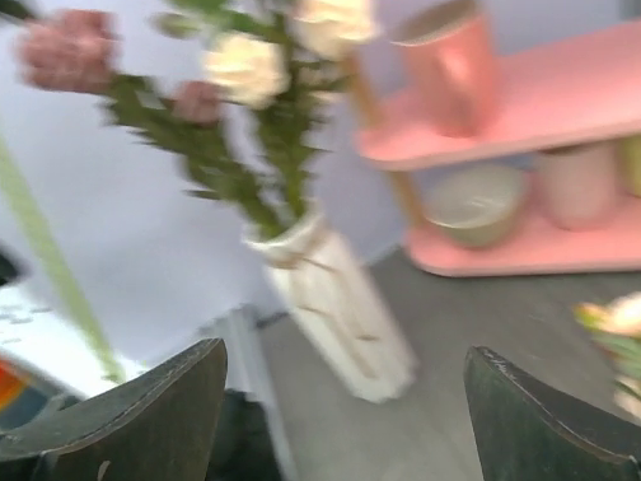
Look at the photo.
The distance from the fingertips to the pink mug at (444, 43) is 35.5 centimeters.
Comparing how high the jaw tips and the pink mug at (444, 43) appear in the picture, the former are lower.
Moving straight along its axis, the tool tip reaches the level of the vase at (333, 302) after 20.4 centimeters.
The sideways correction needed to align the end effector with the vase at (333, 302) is 1.4 centimeters to the left.
